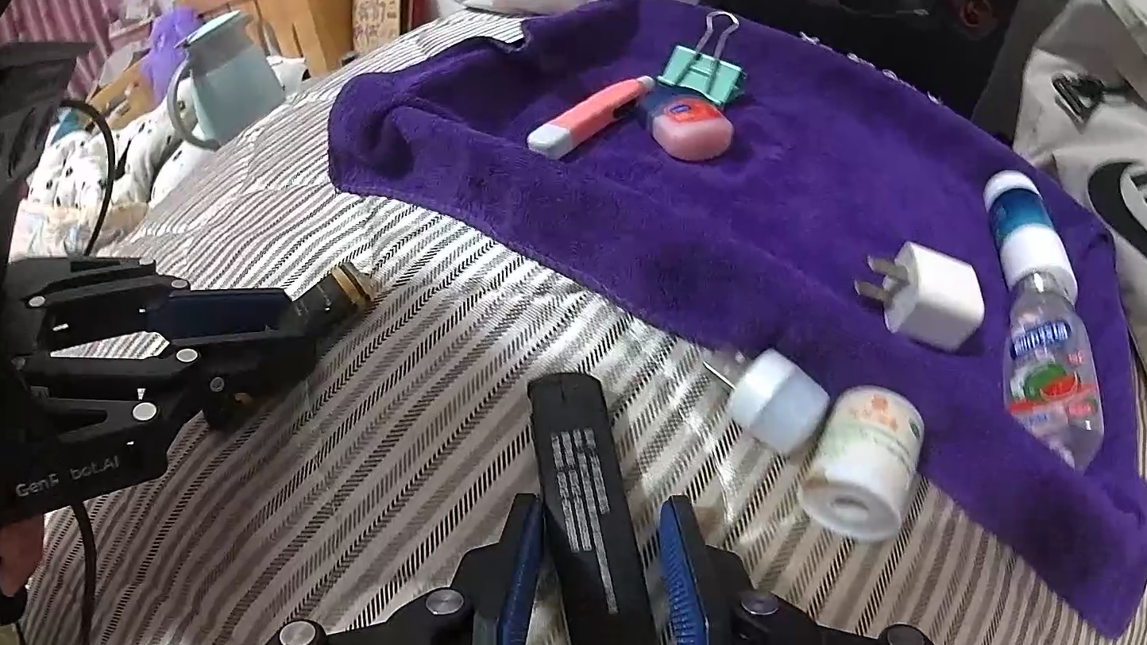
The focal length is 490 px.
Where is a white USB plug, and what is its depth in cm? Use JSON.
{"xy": [778, 398], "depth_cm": 12.0}
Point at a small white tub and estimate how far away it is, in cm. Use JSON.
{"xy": [866, 461], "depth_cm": 10.4}
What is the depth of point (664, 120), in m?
0.187
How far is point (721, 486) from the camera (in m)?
0.130
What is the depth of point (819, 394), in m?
0.121
